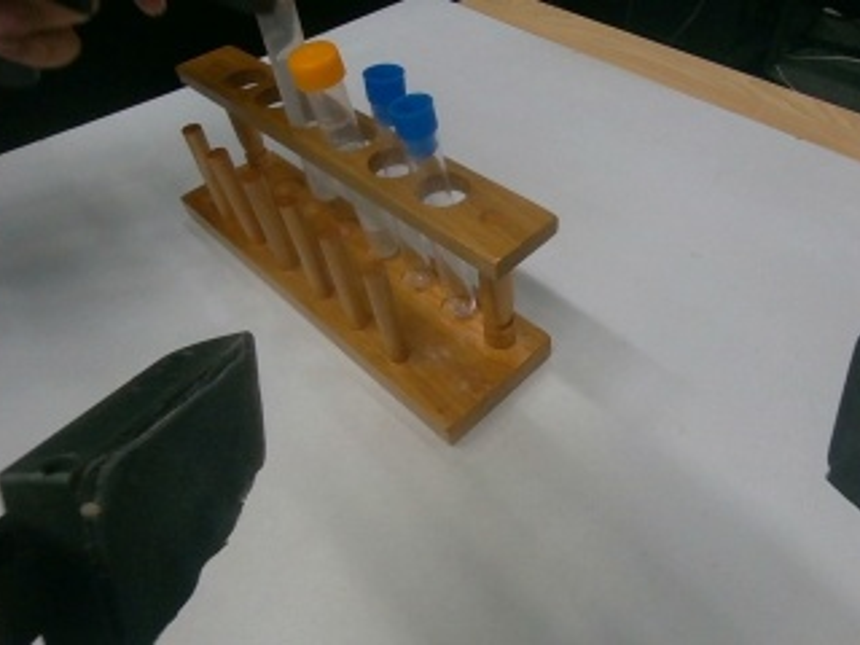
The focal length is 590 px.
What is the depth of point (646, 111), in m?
0.42
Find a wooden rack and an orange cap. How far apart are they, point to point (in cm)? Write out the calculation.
Wooden rack: pixel (450, 361), depth ~ 26.5 cm
Orange cap: pixel (313, 60), depth ~ 22.6 cm
Offset across the image ~ 13.0 cm
Depth offset = 26.5 - 22.6 = 3.9 cm
Total distance = sqrt(offset across the image**2 + depth offset**2) = sqrt(13.0**2 + 3.9**2) = 13.6 cm
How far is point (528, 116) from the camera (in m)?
0.43
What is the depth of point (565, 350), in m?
0.29
